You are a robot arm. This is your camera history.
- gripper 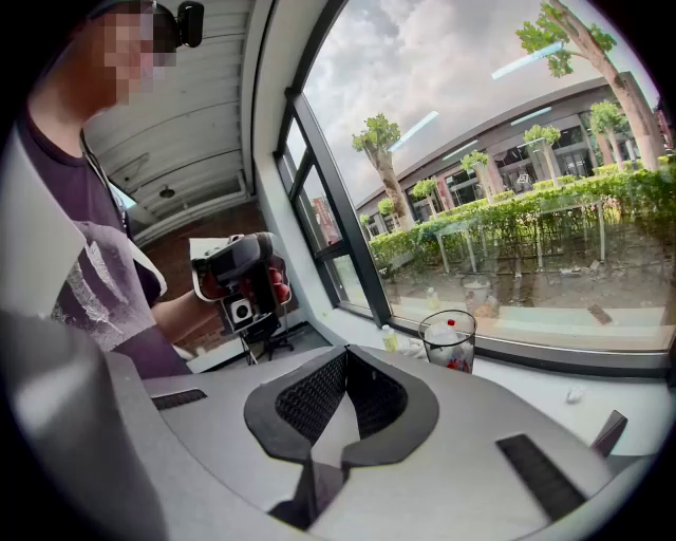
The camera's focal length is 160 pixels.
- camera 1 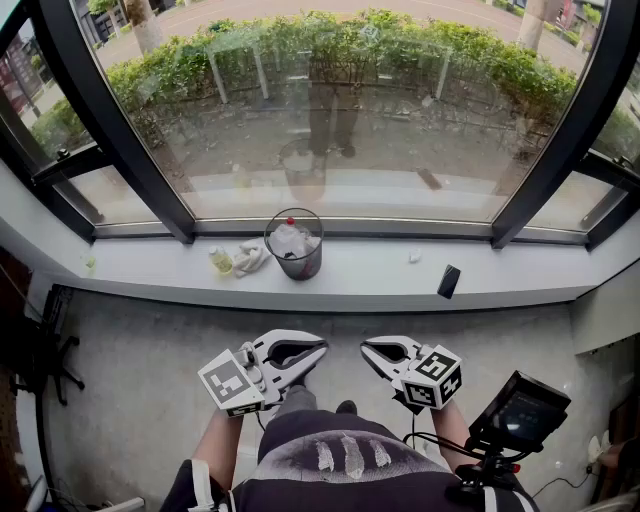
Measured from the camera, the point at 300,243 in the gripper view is 1.65 meters away.
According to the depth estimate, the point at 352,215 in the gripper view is 0.96 meters from the camera.
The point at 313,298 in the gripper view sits 1.65 meters from the camera.
